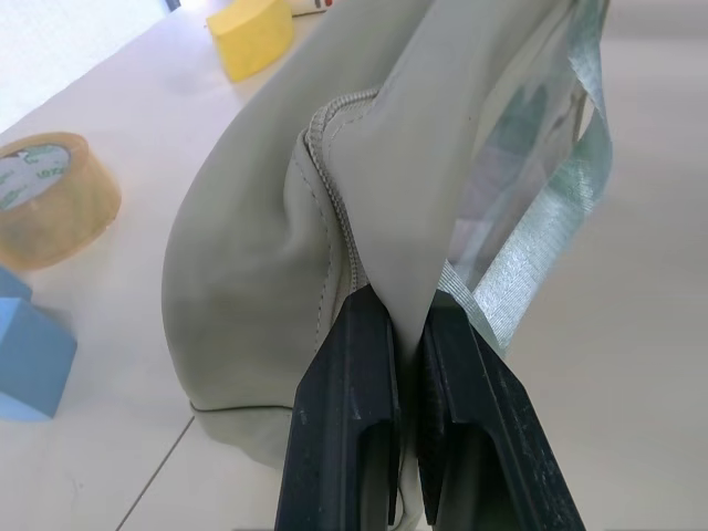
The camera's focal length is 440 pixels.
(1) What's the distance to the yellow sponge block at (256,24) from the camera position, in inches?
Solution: Depth: 16.2 inches.
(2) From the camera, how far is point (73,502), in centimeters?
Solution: Point (73,502) sits about 20.3 centimeters away.
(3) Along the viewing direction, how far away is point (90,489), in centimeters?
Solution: Roughly 20.5 centimeters.
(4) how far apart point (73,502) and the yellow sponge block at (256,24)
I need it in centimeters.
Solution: I get 40.3 centimeters.
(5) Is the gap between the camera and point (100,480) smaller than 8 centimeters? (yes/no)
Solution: No
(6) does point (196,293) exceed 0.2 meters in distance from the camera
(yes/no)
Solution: No
